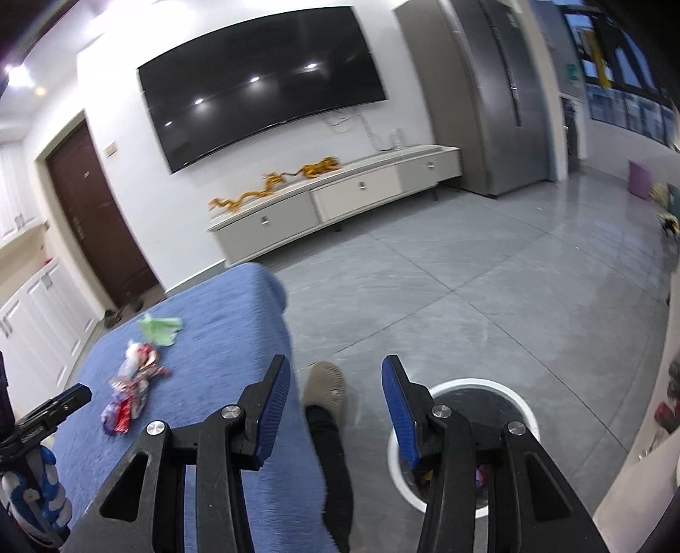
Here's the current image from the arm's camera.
Q: Say whether the white TV cabinet seen at column 340, row 204 is located less than 3000 millimetres from the camera that shot this.
A: Yes.
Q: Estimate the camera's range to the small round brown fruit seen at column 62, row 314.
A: This image doesn't seem to have a small round brown fruit in it.
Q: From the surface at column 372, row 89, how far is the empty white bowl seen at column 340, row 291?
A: I don't see any empty white bowl in this image.
Q: Point to a white-rimmed trash bin, then give the depth in mm.
A: column 522, row 403, 330 millimetres
Q: Point to the beige slipper, then give the depth in mm.
A: column 324, row 385, 689 millimetres
